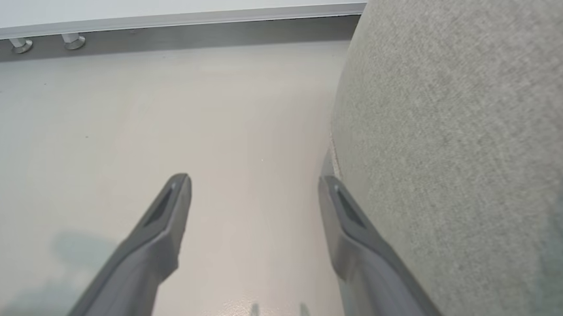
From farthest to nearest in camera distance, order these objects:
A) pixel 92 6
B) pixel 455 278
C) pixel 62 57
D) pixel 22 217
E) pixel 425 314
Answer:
pixel 62 57, pixel 92 6, pixel 22 217, pixel 455 278, pixel 425 314

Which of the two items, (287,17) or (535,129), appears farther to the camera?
(287,17)

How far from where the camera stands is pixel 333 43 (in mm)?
570

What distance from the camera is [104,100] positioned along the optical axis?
485mm

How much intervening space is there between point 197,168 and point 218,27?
12.10 inches

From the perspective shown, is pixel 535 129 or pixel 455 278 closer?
pixel 535 129

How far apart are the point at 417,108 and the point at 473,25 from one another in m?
0.041

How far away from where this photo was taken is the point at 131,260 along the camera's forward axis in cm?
7.1

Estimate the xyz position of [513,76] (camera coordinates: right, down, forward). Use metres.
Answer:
(0.079, -0.028, 0.117)

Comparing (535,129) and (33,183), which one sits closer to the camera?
(535,129)

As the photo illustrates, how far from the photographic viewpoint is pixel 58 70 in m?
0.518

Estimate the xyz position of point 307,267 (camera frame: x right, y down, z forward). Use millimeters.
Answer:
(28, 122, 364)

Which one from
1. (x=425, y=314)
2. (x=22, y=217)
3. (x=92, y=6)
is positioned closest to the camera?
(x=425, y=314)

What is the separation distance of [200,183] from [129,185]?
96 mm

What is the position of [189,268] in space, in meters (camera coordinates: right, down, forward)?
(-0.104, 0.125, 0.354)

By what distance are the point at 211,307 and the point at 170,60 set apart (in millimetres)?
406

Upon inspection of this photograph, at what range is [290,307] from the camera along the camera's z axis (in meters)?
0.340

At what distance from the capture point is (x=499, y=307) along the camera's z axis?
0.114 m

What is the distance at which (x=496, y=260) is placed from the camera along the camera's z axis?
0.116m

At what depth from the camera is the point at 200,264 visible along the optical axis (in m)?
0.358

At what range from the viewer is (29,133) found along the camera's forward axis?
44.5cm

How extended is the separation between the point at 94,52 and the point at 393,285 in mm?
639

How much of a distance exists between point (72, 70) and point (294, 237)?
477mm
